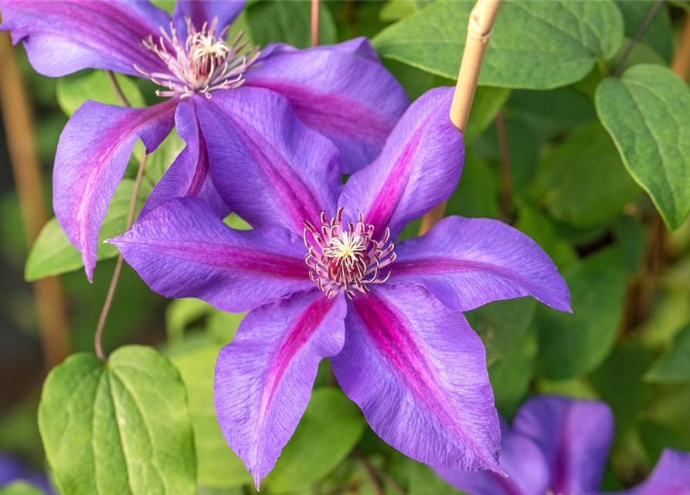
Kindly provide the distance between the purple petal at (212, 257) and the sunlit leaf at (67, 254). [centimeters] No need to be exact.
8 centimeters
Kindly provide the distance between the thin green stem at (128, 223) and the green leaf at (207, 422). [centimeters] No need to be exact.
9 centimeters
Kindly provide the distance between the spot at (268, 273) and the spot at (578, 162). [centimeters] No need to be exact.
17 centimeters
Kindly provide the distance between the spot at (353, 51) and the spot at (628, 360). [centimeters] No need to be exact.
21 centimeters
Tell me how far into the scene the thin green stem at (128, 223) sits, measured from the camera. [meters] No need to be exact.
0.38 meters
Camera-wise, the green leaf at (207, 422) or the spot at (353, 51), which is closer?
the spot at (353, 51)
